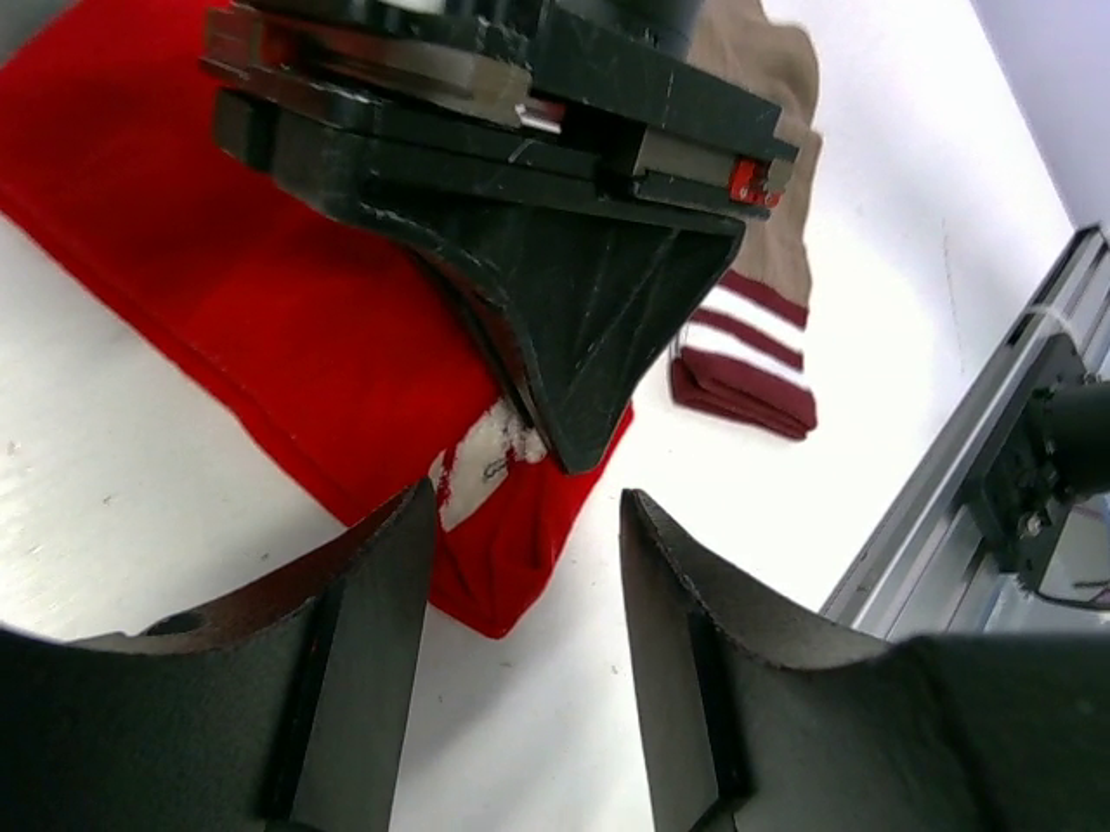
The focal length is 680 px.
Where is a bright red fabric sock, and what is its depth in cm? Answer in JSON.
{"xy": [306, 321], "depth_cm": 16.7}
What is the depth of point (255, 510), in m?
0.160
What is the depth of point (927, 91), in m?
0.432
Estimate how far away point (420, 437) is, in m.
0.175
